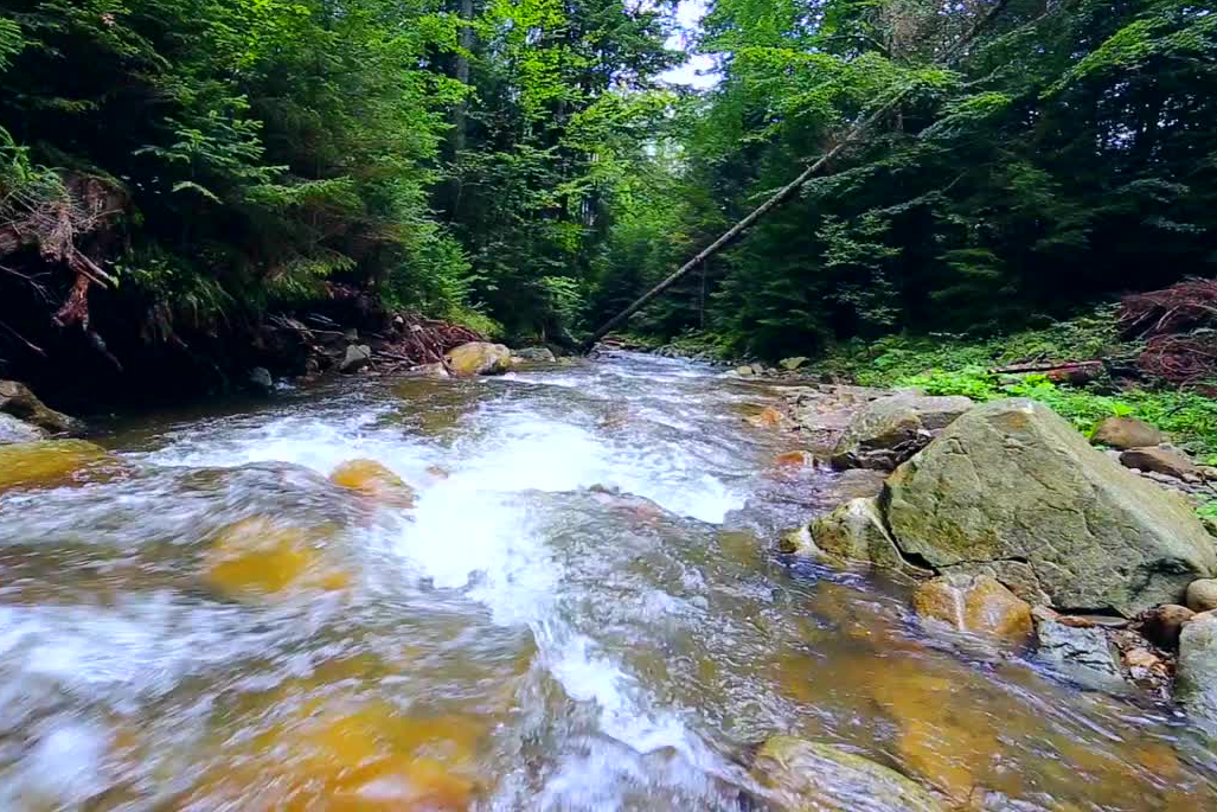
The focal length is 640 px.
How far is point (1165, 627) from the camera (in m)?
2.803
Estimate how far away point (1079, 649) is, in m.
2.820
